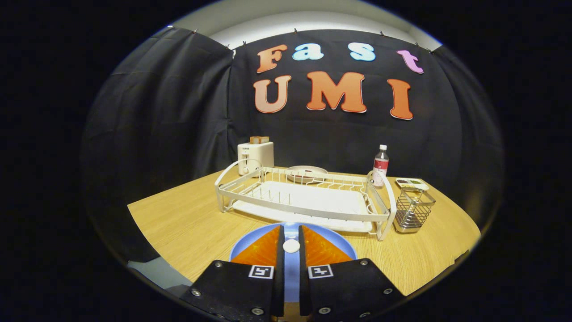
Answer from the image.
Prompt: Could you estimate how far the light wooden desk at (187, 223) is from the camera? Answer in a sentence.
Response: The z-distance from the camera to the light wooden desk at (187, 223) is 11.1 inches.

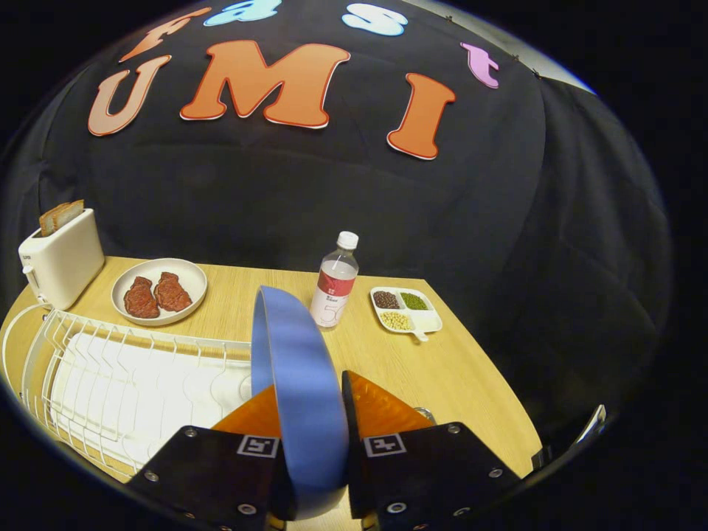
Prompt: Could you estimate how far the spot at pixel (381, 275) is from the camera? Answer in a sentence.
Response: The z-distance from the camera to the spot at pixel (381, 275) is 29.1 inches.

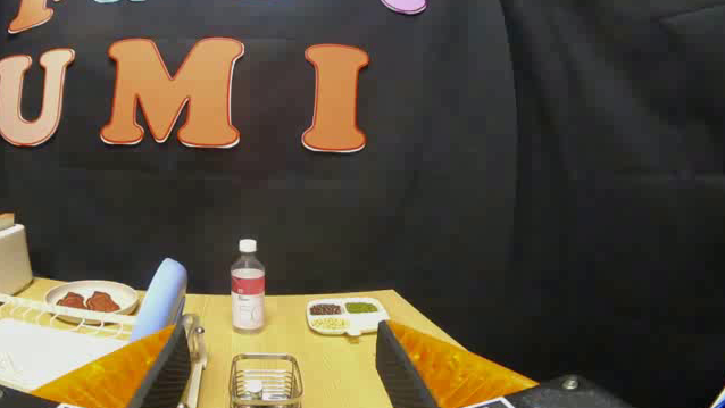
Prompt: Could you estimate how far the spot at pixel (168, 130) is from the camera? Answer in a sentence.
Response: The z-distance from the camera to the spot at pixel (168, 130) is 30.4 inches.

